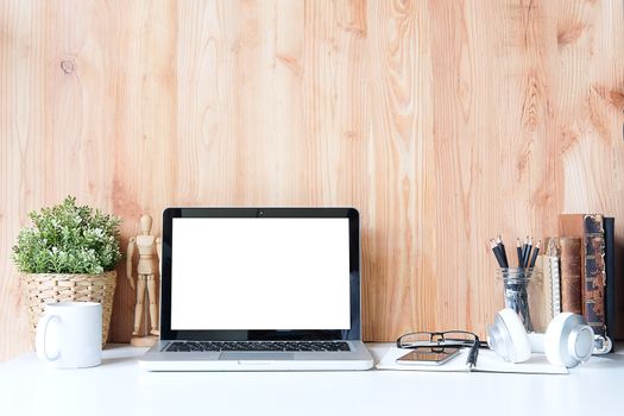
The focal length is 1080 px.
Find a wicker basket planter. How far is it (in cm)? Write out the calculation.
Location: (68, 294)
Edge pixels: (24, 294), (114, 292)
Apparent span = sqrt((114 - 24)^2 + (294 - 292)^2) = 90 px
Actual span: about 14.4 cm
Distance = focal length * actual span / apparent span = 1080 * 14.4 / 90 = 172.8 cm
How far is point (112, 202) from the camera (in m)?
1.86
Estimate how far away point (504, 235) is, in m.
1.85
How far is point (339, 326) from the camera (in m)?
1.75
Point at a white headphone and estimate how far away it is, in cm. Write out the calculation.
Location: (553, 342)
Edge pixels: (487, 334), (610, 345)
Apparent span = sqrt((610 - 487)^2 + (345 - 334)^2) = 123 px
Actual span: about 18.3 cm
Distance = focal length * actual span / apparent span = 1080 * 18.3 / 123 = 160.7 cm
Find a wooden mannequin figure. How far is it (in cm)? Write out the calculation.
Location: (144, 281)
Edge pixels: (144, 215), (144, 346)
Apparent span = 346 - 215 = 131 px
Actual span: about 22.0 cm
Distance = focal length * actual span / apparent span = 1080 * 22.0 / 131 = 181.4 cm
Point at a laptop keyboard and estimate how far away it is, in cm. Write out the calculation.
Location: (256, 346)
Edge pixels: (168, 348), (346, 344)
Apparent span = sqrt((346 - 168)^2 + (348 - 344)^2) = 178 px
Actual span: about 27.8 cm
Distance = focal length * actual span / apparent span = 1080 * 27.8 / 178 = 168.7 cm
